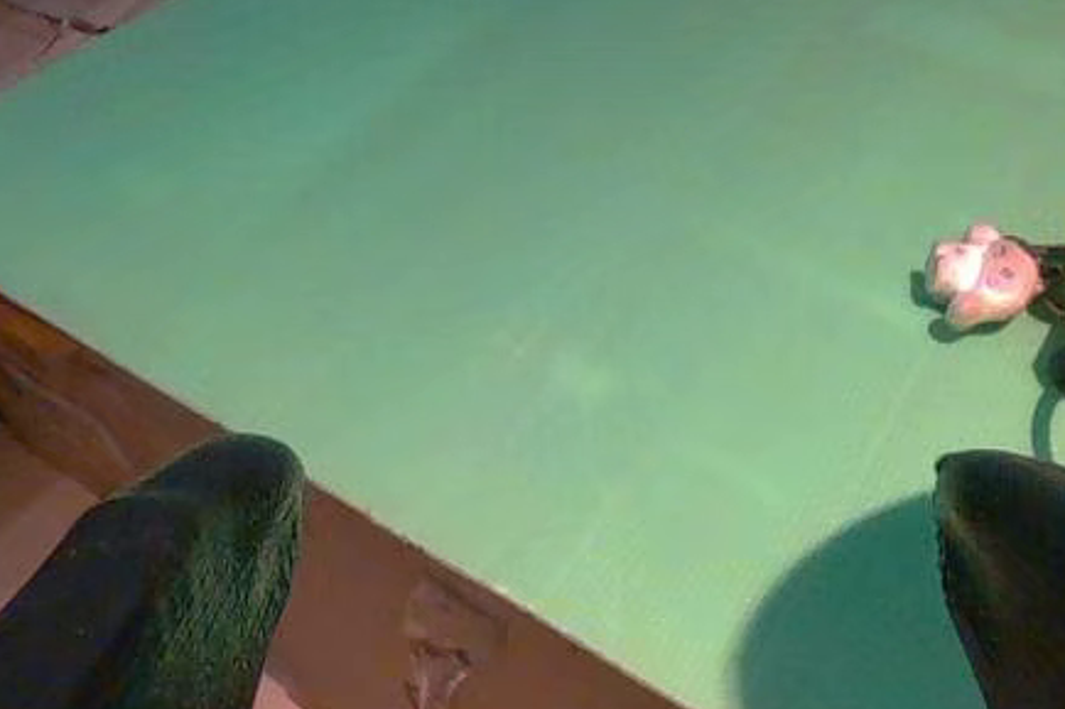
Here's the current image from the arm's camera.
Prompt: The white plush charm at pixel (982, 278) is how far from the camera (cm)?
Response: Around 35.1 centimeters.

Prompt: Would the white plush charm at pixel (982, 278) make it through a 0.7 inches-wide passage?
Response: No

